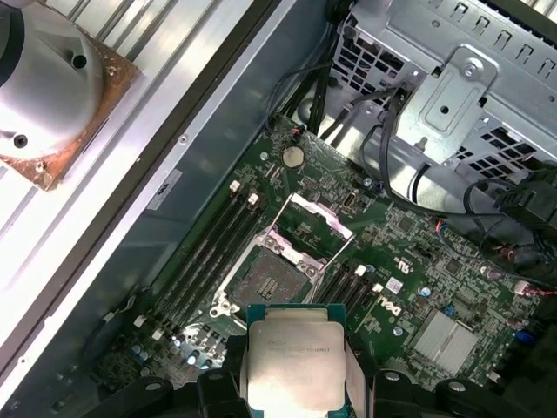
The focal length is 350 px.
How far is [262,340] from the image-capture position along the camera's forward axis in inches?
5.94

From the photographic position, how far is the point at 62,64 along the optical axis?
29.9 centimetres

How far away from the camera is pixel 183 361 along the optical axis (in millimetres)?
316

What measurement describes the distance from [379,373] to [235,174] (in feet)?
0.807

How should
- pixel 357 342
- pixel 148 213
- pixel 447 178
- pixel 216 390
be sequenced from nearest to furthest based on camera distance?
pixel 216 390 < pixel 357 342 < pixel 148 213 < pixel 447 178

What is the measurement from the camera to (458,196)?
0.339m

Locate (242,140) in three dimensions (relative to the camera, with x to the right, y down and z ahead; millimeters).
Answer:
(-30, -64, 307)

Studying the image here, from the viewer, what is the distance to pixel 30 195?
34.8 cm

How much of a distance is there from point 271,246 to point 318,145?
106 mm

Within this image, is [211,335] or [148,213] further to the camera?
[211,335]

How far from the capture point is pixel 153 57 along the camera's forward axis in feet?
1.177

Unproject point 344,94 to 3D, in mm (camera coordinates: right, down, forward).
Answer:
(69, -121, 353)

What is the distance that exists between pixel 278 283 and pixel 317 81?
0.202 m

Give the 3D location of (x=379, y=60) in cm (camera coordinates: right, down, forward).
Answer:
(8.3, -12.2, 27.5)

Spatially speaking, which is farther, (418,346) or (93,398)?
(418,346)

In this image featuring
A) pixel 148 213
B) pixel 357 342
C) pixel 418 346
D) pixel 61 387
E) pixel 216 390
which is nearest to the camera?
pixel 216 390

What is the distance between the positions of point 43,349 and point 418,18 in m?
0.319

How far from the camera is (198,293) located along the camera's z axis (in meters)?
0.317

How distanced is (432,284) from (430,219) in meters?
0.060

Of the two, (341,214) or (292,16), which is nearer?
(292,16)

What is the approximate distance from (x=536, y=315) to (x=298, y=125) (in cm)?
28.1

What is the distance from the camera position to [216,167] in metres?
0.283

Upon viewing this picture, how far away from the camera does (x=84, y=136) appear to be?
1.126ft
